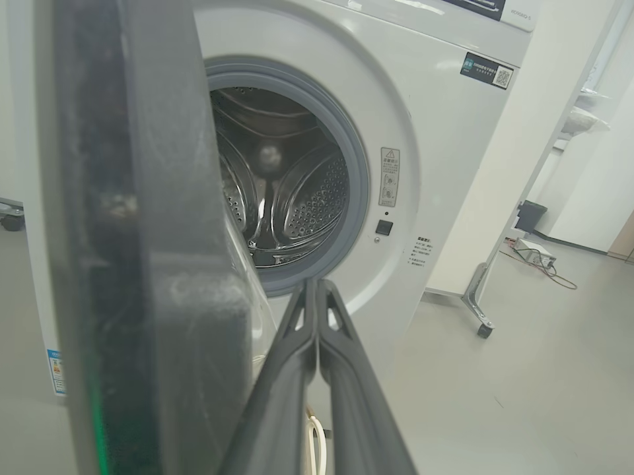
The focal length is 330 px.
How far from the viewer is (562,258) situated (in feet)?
8.10

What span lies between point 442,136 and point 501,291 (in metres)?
1.40

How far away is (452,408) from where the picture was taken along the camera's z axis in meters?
0.78

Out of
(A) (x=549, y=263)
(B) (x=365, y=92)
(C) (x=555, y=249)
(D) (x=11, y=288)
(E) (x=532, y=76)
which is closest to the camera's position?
(B) (x=365, y=92)

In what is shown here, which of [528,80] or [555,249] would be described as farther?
[555,249]

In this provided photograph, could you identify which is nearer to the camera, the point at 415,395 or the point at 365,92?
the point at 365,92

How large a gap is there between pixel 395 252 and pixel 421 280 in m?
0.06

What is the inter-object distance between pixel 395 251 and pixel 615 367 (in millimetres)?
1323

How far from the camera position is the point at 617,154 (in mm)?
2526

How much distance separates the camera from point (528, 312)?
4.623 feet

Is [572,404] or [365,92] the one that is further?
[572,404]

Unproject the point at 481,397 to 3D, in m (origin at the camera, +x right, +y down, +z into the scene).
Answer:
(0.426, 0.415, 0.846)

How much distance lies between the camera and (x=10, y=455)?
43.3cm

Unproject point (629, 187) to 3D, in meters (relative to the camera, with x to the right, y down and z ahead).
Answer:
(2.608, -0.420, 2.641)

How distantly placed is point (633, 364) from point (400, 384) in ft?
3.73

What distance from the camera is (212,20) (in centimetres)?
33.5

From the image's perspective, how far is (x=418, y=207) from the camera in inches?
16.90

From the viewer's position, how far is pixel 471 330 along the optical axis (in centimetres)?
113.3

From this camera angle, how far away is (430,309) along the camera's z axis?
118.5cm

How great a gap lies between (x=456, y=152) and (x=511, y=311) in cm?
123.3

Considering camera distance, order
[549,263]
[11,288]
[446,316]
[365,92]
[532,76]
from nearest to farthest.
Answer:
[365,92]
[11,288]
[532,76]
[446,316]
[549,263]

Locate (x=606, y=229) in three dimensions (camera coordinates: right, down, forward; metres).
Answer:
(2.532, -0.065, 2.801)

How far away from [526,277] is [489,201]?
102.3 cm
